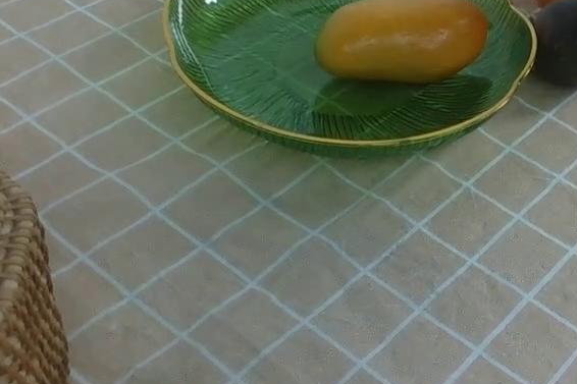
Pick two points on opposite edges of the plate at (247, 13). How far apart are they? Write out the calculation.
Physical span ≈ 24.6 cm
Edge pixels: (171, 58), (534, 30)
Span in the image = √((534 − 171)² + (58 − 30)²) = 364 px
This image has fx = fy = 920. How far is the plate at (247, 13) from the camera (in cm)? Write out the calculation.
Distance from the camera = focal length × physical span ÷ span in the image = 920 × 24.6 ÷ 364 = 62.2 cm
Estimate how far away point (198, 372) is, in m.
0.46
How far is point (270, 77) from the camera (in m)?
0.64
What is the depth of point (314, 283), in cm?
51.1
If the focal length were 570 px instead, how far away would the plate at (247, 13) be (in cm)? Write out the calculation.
Distance from the camera = focal length × physical span ÷ span in the image = 570 × 24.6 ÷ 364 = 38.5 cm
